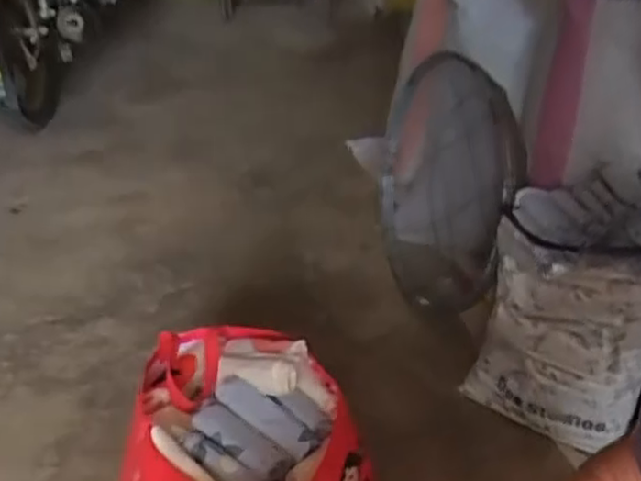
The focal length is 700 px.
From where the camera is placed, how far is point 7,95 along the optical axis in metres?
2.33

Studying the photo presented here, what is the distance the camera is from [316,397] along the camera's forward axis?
0.91 m

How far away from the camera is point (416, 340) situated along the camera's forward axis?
53.38 inches

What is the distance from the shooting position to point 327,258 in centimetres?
155.4

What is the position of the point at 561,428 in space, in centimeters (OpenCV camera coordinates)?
(37.7, 29.3, 107.1)

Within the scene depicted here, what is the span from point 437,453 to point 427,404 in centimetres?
10.3

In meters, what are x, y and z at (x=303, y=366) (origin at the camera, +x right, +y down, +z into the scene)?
(-0.023, 0.166, 0.917)

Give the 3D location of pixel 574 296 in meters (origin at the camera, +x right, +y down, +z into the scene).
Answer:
(0.354, 0.079, 0.956)

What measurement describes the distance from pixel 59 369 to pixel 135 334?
16.8 centimetres

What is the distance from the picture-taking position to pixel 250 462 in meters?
0.83

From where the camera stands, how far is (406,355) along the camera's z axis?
1.32 m

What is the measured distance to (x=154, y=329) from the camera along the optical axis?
149.7 centimetres

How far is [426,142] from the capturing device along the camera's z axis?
151.2 cm

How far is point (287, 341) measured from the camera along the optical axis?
3.183 ft

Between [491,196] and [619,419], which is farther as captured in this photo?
[491,196]

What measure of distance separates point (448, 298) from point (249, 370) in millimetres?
589

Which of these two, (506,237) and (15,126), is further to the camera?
(15,126)

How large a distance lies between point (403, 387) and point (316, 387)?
36.4 cm

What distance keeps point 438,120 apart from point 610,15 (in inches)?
21.77

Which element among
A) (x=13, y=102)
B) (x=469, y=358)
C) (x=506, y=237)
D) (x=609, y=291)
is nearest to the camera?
(x=609, y=291)

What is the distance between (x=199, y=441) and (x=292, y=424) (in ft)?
0.37

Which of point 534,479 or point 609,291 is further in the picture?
point 534,479

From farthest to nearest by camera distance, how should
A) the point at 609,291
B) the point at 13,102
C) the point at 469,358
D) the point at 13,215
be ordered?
the point at 13,102 > the point at 13,215 > the point at 469,358 > the point at 609,291
